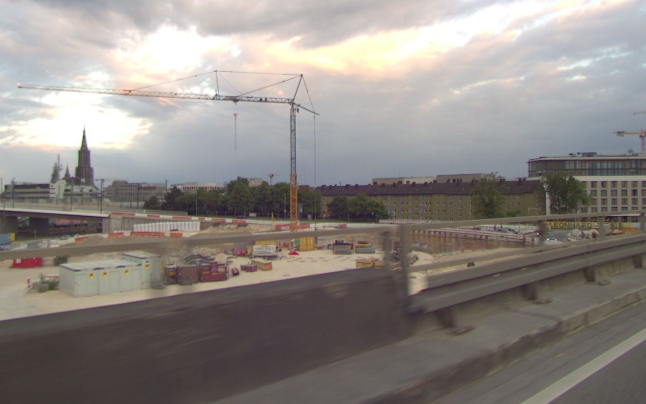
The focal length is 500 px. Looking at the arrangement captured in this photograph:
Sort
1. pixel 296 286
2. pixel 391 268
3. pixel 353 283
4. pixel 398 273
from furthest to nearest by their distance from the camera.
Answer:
pixel 391 268 > pixel 398 273 > pixel 353 283 > pixel 296 286

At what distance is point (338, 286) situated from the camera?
5199 cm

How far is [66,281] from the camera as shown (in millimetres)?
52917

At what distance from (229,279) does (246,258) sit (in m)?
11.6

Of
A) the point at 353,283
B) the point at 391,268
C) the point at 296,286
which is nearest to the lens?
the point at 296,286

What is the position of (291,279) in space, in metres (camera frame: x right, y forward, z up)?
(-3.54, 56.00, -8.29)

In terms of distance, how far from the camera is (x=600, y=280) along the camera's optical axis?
7772mm

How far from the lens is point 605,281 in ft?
25.0

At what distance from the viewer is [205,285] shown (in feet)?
190

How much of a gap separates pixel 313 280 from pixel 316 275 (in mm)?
3727

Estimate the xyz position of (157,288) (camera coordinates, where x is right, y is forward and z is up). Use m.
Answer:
(-18.64, 55.67, -9.43)

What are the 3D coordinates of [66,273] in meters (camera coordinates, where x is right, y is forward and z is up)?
(-28.03, 52.83, -7.65)

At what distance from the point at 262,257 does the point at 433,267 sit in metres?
23.4

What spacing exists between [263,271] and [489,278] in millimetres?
27250

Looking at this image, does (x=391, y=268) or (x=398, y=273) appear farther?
(x=391, y=268)

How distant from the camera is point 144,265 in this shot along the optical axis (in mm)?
55731

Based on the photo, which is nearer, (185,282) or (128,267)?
(128,267)

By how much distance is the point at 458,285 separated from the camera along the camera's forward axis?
184ft

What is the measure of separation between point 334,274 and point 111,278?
25.2 m

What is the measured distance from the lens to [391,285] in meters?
53.9

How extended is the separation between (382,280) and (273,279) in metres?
11.9

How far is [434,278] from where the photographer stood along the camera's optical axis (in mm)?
61751
